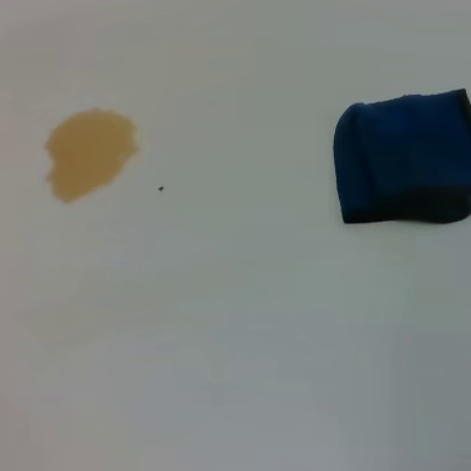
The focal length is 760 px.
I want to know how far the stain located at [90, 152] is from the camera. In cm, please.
Approximately 61.8 cm

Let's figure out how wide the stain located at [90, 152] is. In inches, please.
Approximately 3.1 in

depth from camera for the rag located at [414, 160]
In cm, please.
Approximately 59.7 cm

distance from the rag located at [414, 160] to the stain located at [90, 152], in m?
Approximately 0.261 m

